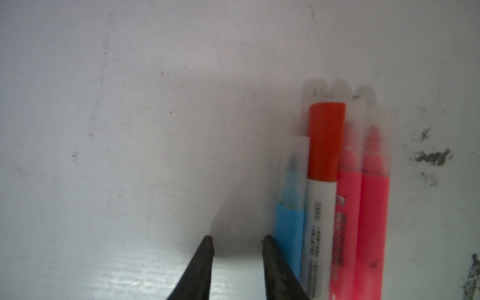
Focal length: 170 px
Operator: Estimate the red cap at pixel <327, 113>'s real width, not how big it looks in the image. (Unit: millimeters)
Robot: 16 mm.
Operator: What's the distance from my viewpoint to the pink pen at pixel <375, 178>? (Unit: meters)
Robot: 0.092 m.
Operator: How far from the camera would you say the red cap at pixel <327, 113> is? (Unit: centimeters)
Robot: 8.6 cm.
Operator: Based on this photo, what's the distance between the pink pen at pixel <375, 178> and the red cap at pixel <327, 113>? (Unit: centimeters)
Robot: 4.4 cm.
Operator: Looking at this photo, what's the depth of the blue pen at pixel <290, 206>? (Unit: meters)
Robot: 0.091 m.
